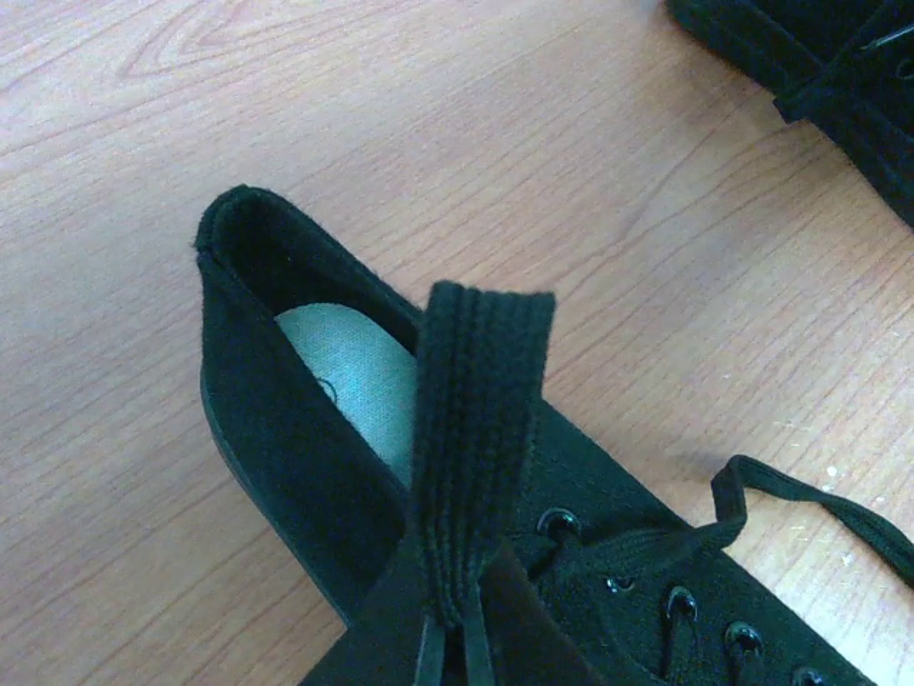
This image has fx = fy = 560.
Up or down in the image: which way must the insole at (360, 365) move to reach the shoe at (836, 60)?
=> up
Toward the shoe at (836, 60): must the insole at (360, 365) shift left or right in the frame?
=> right
